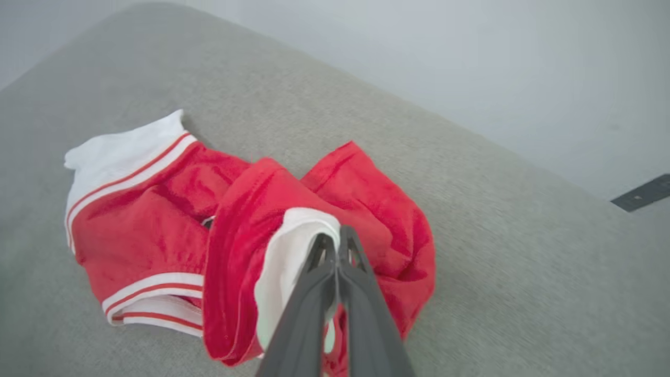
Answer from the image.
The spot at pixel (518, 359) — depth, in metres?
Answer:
It's about 0.196 metres away.
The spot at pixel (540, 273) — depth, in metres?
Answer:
It's about 0.228 metres away.
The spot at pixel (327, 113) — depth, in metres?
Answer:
It's about 0.304 metres away.
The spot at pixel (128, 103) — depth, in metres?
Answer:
It's about 0.308 metres away.
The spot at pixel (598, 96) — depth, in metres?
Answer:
It's about 0.325 metres away.
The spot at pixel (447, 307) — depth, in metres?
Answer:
It's about 0.210 metres away.
